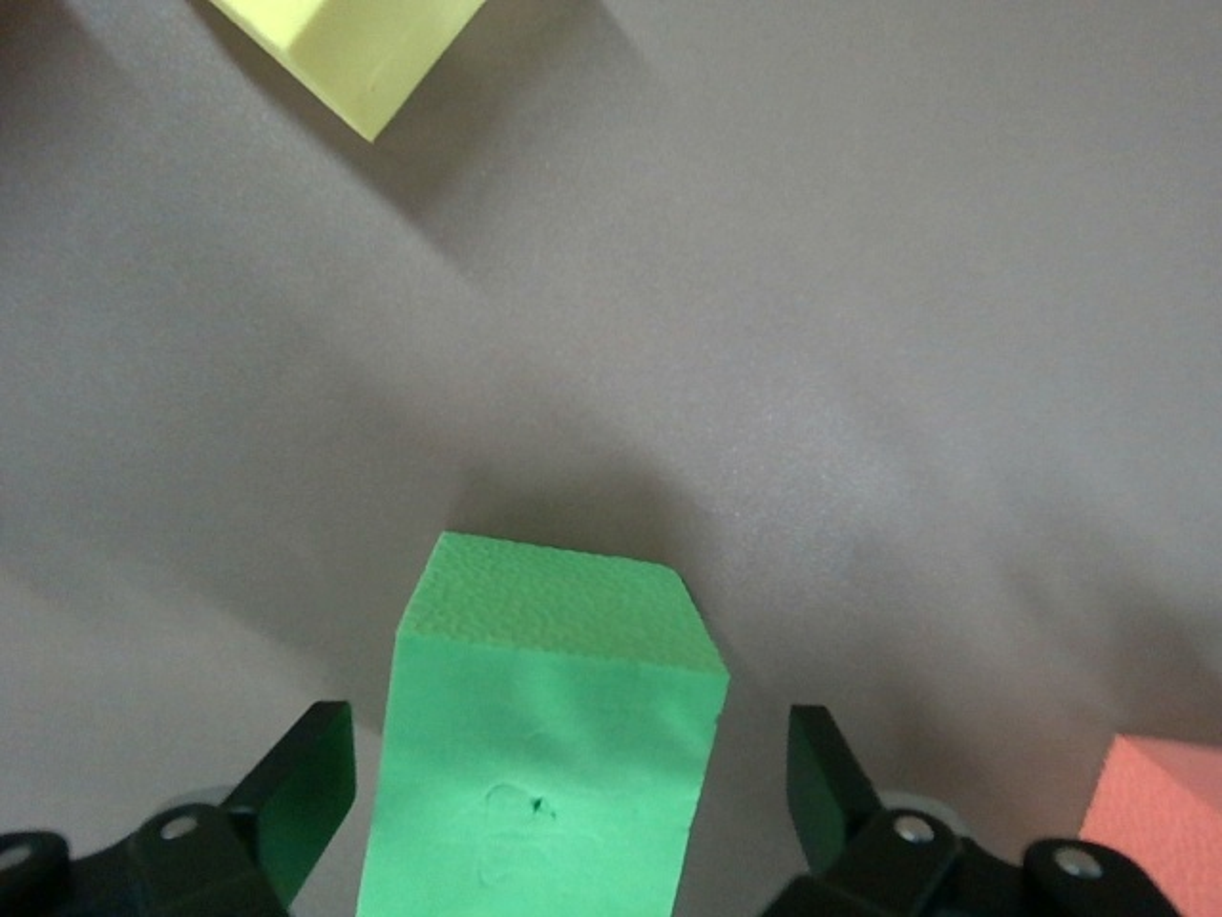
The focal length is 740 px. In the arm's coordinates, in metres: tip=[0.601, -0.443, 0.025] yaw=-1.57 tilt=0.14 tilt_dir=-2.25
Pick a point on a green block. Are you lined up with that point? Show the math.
Green block: at (545, 755)
Where the gripper would land: (570, 746)
Offset right in the image ≈ -0.006 m
Offset up in the image ≈ 0.016 m
Image right, in the arm's axes = (cos(yaw), sin(yaw)) = (cos(-1.57), sin(-1.57)) = (0.001, -1.000)
Image up, in the arm's axes = (-sin(yaw), cos(yaw)) = (1.000, 0.001)
Move = offset right * image right + offset up * image up = -0.006 * (0.001, -1.000) + 0.016 * (1.000, 0.001) = (0.016, 0.006) m
Goal = tip + move = (0.601, -0.443) + (0.016, 0.006) = (0.617, -0.437) m
Distance to move = sqrt(0.016^2 + 0.006^2) = 0.017 m
Lined up (within 0.02 m)? 0.017 < 0.02, so yes
